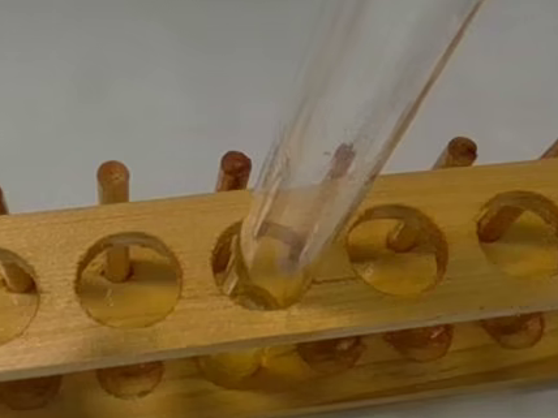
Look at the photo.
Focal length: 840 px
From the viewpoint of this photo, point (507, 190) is 198 millimetres away.
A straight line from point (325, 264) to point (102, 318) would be 49 millimetres long.
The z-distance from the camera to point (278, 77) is 315 millimetres.
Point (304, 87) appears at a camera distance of 121 millimetres.
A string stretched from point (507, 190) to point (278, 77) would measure 136 millimetres.
